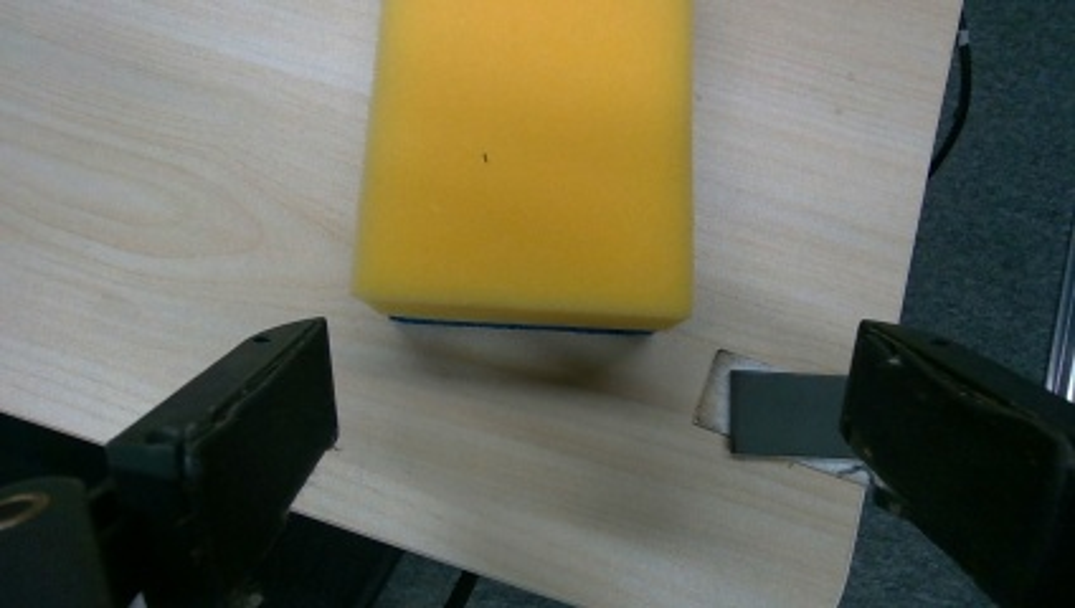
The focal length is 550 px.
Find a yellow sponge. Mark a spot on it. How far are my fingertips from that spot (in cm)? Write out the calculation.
Where the fingertips would meet: pixel (579, 346), depth ≈ 11.2 cm
Yellow sponge: pixel (523, 214), depth ≈ 11.6 cm
Forward = object depth − fingertip depth = 11.6 − 11.2 = 0.4 cm
Right of the fingertips ≈ -1.1 cm
Down from the fingertips ≈ -2.7 cm
Straight-line distance = √(forward² + right² + down²) = √(0.4² + (-1.1)² + (-2.7)²) = 2.9 cm
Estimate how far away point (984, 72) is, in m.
0.85
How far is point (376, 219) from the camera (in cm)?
11.7
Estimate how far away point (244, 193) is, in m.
0.15
